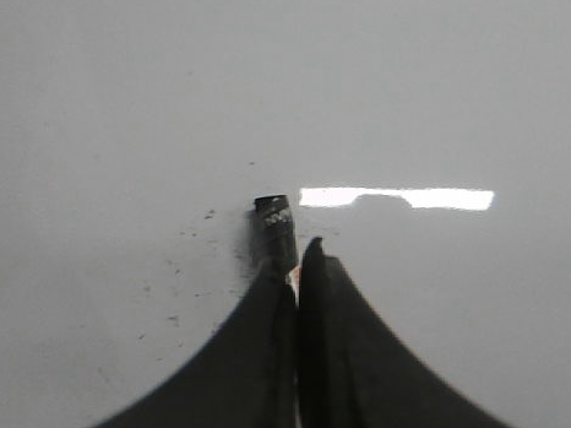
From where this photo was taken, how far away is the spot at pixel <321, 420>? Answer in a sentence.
From where the picture was taken, the spot at pixel <321, 420> is about 8.7 centimetres away.
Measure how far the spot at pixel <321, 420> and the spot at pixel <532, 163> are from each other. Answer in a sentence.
Measured in 3D, the distance from the spot at pixel <321, 420> to the spot at pixel <532, 163> is 34.7 centimetres.
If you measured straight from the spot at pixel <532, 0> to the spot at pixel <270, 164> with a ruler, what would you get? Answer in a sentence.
The spot at pixel <532, 0> and the spot at pixel <270, 164> sit about 20.9 centimetres from each other.
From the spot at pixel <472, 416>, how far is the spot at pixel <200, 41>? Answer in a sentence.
The Euclidean distance from the spot at pixel <472, 416> to the spot at pixel <200, 41> measures 34.6 centimetres.
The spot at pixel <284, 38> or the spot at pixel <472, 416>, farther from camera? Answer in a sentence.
Between the spot at pixel <284, 38> and the spot at pixel <472, 416>, the greater distance from the camera belongs to the spot at pixel <284, 38>.
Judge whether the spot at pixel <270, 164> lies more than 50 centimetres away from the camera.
no
